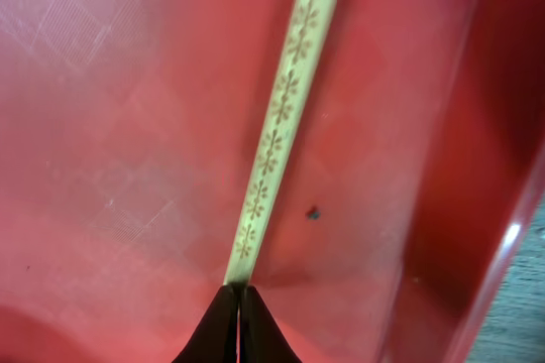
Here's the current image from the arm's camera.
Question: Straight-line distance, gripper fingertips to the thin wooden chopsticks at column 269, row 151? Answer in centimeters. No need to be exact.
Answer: 5 centimeters

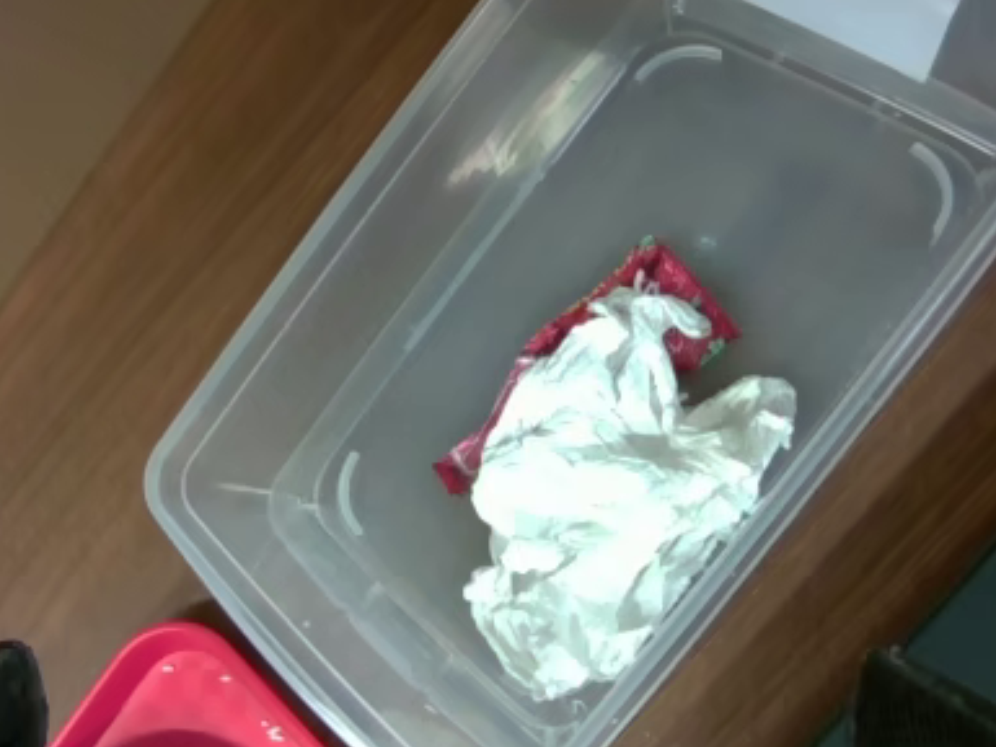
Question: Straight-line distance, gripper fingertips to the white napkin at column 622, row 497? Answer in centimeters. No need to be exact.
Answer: 23 centimeters

